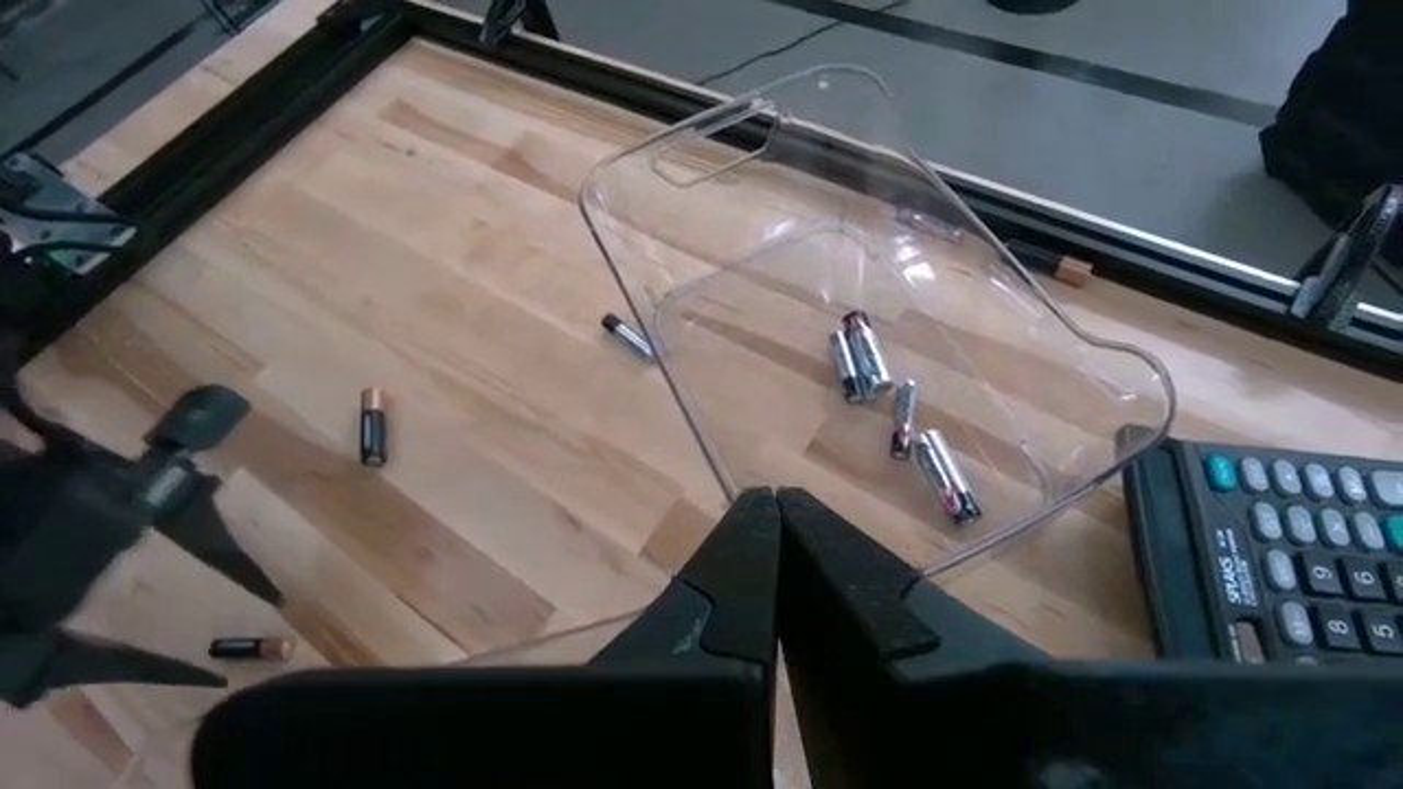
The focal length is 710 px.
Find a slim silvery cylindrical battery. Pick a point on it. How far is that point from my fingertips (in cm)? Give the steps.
Where the fingertips would meet: at (779, 516), depth ≈ 10.9 cm
Slim silvery cylindrical battery: at (937, 463), depth ≈ 37.0 cm
Forward = object depth - fingertip depth = 37.0 - 10.9 = 26.1 cm
Right of the fingertips ≈ 10.8 cm
Down from the fingertips ≈ 1.7 cm
Distance = sqrt(forward^2 + right^2 + down^2) = sqrt(26.1^2 + 10.8^2 + 1.7^2) = 28.3 cm
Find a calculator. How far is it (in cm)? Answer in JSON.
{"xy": [1263, 524], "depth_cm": 31.2}
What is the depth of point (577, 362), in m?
0.442
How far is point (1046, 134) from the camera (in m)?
1.748
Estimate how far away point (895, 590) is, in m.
0.071
